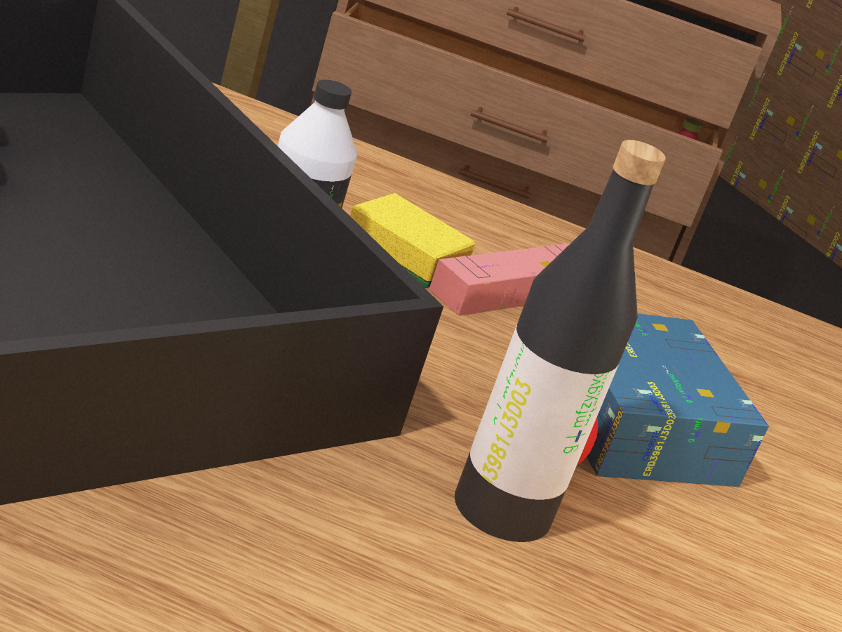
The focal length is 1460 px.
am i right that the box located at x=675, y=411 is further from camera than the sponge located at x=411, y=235 no
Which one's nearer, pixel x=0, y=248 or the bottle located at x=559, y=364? the bottle located at x=559, y=364
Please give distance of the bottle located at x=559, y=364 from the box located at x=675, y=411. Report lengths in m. about 0.21 metres
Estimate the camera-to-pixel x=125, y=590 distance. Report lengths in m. about 0.90 metres
